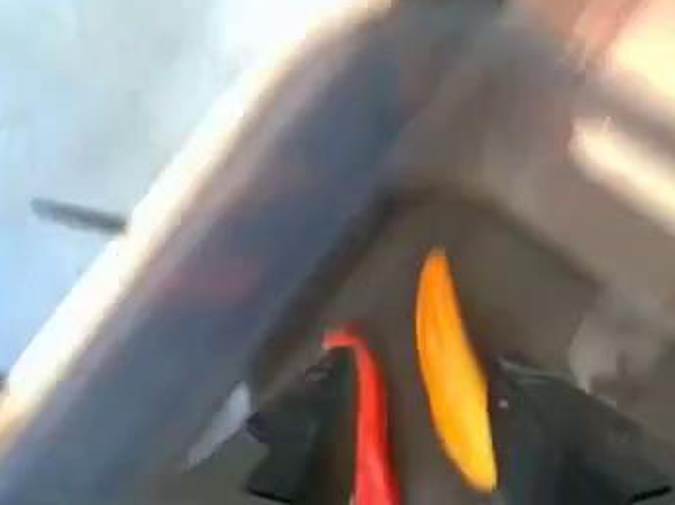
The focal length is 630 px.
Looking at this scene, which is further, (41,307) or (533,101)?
(41,307)

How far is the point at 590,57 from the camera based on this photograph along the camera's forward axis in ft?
0.537

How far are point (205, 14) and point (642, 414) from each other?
1129 millimetres

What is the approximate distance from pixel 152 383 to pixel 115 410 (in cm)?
1.1

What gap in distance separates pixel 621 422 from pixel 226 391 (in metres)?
0.120

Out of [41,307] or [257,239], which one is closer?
[257,239]

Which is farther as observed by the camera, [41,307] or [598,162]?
[41,307]

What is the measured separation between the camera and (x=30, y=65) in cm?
120.6

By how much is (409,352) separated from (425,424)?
1.9 cm

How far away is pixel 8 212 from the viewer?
1.177 metres

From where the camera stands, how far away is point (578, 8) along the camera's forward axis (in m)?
0.166

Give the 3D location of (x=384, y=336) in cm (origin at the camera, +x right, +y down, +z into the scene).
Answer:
(1.3, 2.2, 16.6)

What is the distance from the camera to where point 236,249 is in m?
0.160

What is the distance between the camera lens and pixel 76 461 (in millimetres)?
160

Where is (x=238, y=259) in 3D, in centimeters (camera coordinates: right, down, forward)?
(-2.5, 0.2, 16.1)

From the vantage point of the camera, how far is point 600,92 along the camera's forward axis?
16.2 cm

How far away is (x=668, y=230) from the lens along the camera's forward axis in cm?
15.4

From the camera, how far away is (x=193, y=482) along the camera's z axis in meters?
0.061

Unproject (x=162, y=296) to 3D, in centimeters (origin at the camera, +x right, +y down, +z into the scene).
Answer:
(-4.3, 1.1, 15.7)

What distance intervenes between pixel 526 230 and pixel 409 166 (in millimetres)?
35

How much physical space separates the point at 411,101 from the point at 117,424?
0.112m
